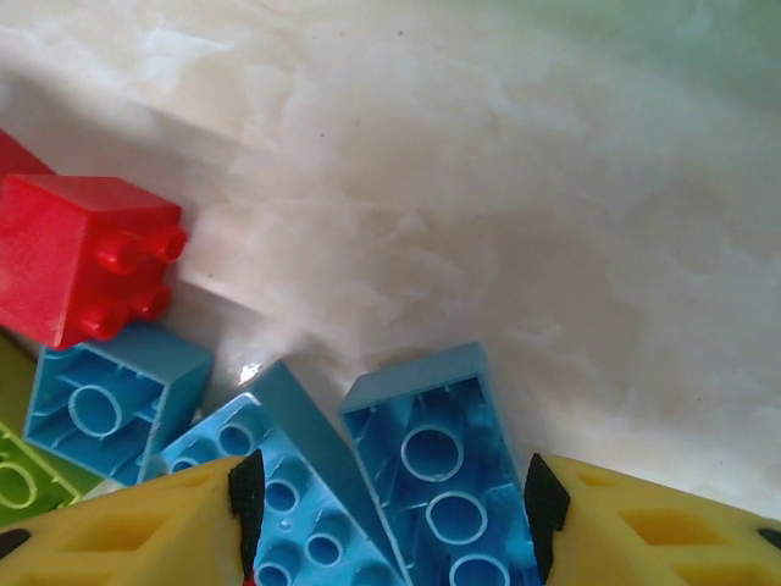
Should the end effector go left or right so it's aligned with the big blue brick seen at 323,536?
left

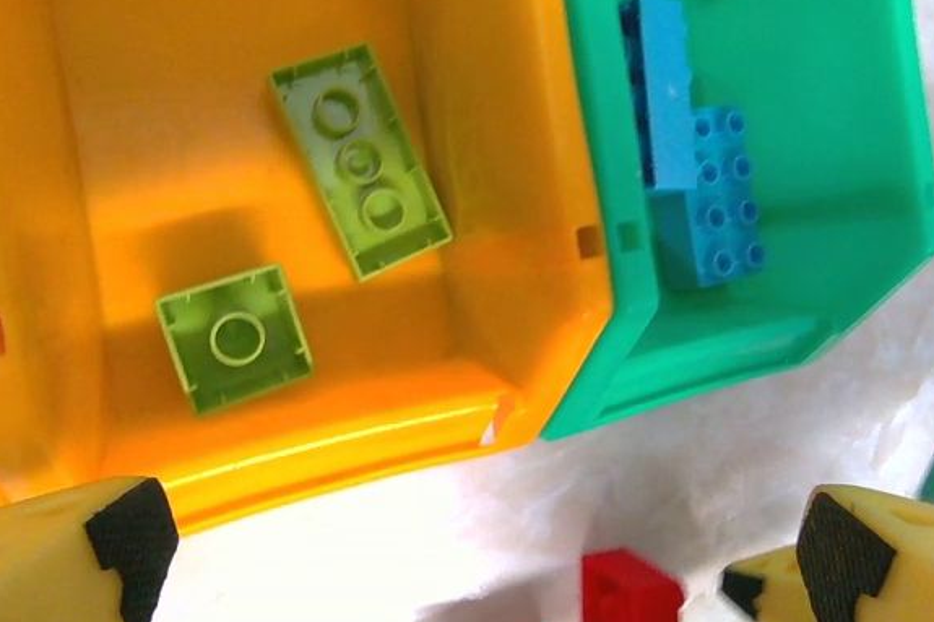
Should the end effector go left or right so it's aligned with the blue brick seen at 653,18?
right

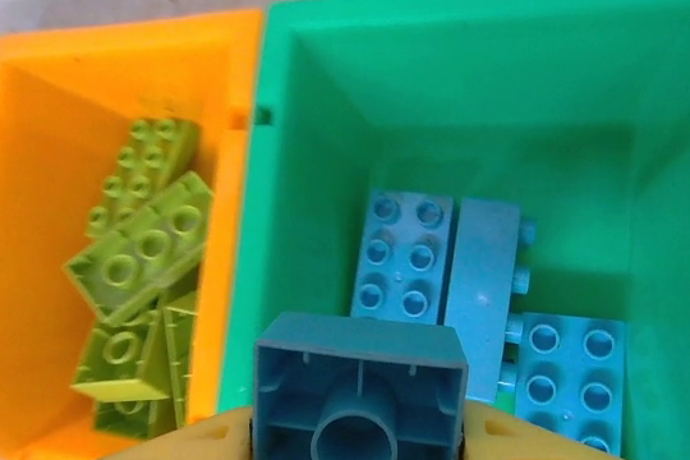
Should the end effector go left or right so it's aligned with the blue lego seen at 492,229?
right

